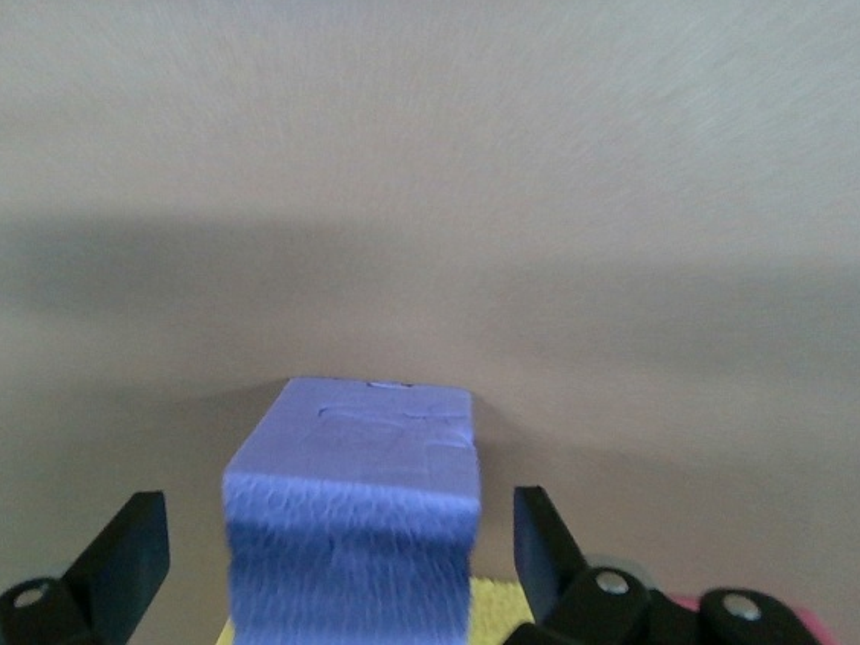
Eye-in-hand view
Q1. Which direction, left or right, in the image should the purple block near (x=352, y=485) be carried to place it onto the yellow block near (x=497, y=610)?
A1. right

Q2. If things can only be pushed rightward in the camera's view, which of the purple block near (x=352, y=485) or the yellow block near (x=497, y=610) should be pushed to widen the gap between them?
A2. the yellow block

